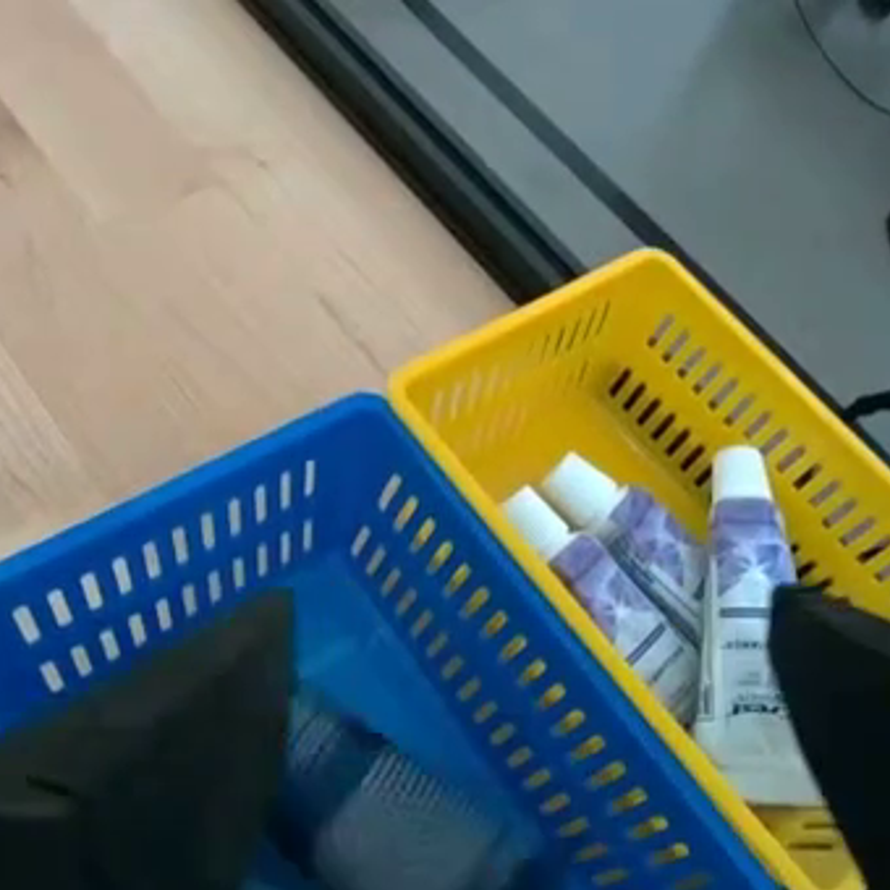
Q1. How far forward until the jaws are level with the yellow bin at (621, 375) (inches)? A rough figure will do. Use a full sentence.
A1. Along where the gripper points, the separation between its tips and the yellow bin at (621, 375) is 7 inches.

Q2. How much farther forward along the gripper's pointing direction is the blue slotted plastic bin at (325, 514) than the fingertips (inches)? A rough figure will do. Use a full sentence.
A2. Projected onto the approach axis, the distance from the fingertips to the blue slotted plastic bin at (325, 514) comes to 4 inches.

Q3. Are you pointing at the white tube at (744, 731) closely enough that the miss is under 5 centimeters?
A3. no

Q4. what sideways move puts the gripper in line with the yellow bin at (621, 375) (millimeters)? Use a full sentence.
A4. Compared with the fingertips, the yellow bin at (621, 375) sits off to the side by 46 millimeters right.

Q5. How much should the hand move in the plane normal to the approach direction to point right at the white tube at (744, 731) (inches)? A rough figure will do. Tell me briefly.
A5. You'd move 2 inches right and 3 inches down.

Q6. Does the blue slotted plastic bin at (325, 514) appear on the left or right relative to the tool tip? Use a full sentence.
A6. Relative to the gripper, the blue slotted plastic bin at (325, 514) is on the left.

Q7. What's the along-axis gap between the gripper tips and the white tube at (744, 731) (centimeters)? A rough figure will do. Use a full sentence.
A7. Along the tool axis, the white tube at (744, 731) sits beyond the tool tip by 8 centimeters.

